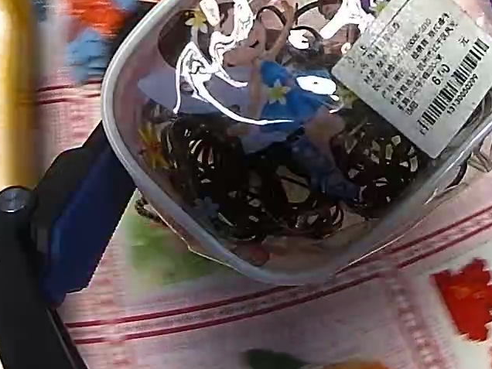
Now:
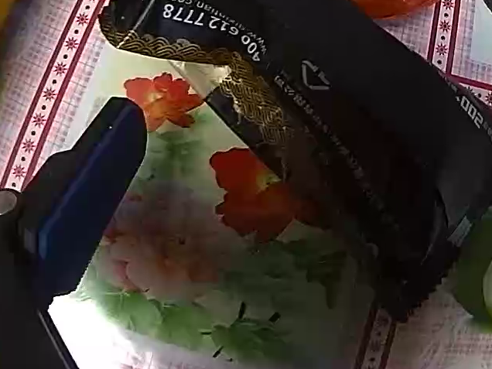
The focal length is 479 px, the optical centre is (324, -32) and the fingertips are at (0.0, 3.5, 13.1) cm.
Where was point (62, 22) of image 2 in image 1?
[65, 126]
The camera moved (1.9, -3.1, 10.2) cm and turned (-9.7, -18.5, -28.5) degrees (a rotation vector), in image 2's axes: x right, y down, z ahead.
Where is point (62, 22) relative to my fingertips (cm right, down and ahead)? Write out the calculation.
Match in image 1: (65, 126)
Lens distortion: too large to triangulate
Depth by eye ≈ 14.7 cm
Right of the camera ≈ -9.1 cm
Down from the camera ≈ 1.8 cm
Offset = (right, down, depth) − fingertips = (-9.1, 1.8, 14.7) − (0.0, 3.5, 13.1) = (-9.1, -1.7, 1.6) cm
If I closed now, would that point be between the fingertips? no
